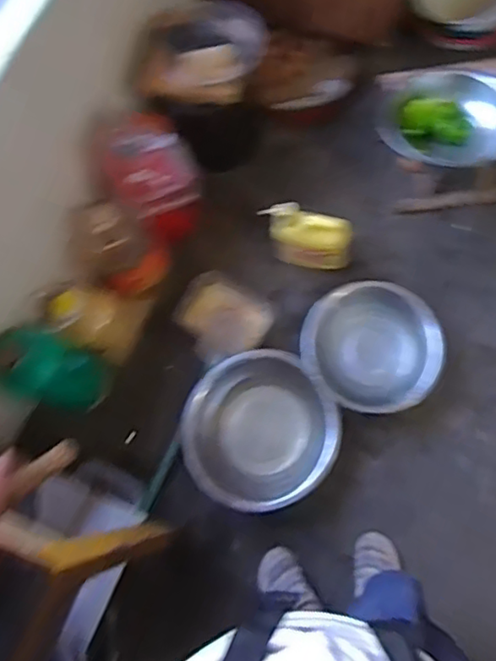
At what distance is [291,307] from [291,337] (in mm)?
70

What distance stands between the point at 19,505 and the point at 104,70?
0.750 m

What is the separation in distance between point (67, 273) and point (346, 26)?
2.784 ft

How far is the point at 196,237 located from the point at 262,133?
276 millimetres

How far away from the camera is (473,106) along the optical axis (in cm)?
110.9

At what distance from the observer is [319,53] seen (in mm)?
1370

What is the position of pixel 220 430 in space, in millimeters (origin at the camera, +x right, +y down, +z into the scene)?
(-54, 203, 1321)

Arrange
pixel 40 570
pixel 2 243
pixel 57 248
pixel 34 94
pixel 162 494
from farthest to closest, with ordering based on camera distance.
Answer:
pixel 162 494 > pixel 57 248 > pixel 2 243 > pixel 34 94 > pixel 40 570

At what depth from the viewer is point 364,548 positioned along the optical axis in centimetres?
121.5

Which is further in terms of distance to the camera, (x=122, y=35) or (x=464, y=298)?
(x=464, y=298)

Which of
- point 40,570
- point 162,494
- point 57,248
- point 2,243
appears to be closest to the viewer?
point 40,570

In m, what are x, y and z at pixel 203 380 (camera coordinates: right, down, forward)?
(-0.089, 0.096, 1.282)

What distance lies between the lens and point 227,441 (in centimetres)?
132.9

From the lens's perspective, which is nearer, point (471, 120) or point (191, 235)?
point (471, 120)

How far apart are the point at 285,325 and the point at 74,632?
0.665 metres

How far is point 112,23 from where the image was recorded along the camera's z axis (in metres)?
0.991

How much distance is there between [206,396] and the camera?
1284 millimetres

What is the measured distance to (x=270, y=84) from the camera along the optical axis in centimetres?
137.7

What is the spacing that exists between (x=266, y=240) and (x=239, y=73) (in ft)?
1.250

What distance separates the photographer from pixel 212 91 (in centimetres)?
113.1

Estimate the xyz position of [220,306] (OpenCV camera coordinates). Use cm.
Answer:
(-5.9, -6.1, 135.1)

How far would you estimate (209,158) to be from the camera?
127.5 centimetres

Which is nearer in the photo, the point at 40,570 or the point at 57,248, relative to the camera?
the point at 40,570
